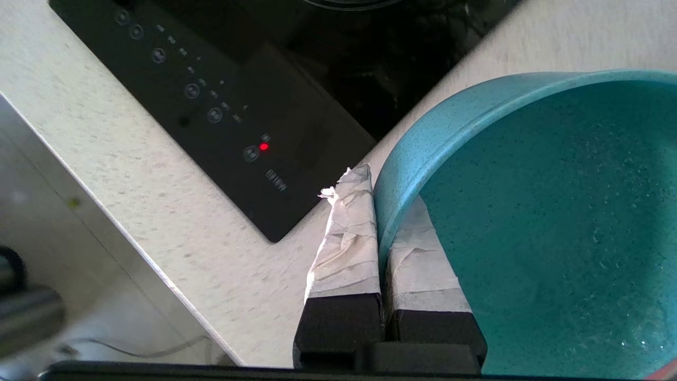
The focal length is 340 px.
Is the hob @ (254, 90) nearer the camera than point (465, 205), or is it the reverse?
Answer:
point (465, 205)
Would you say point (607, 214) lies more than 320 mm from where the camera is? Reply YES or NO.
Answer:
NO
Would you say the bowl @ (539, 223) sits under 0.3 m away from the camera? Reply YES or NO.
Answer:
YES
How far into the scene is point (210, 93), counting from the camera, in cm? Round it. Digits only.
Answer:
30
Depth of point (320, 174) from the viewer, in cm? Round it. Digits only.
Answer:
29
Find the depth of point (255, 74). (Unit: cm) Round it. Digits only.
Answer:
30
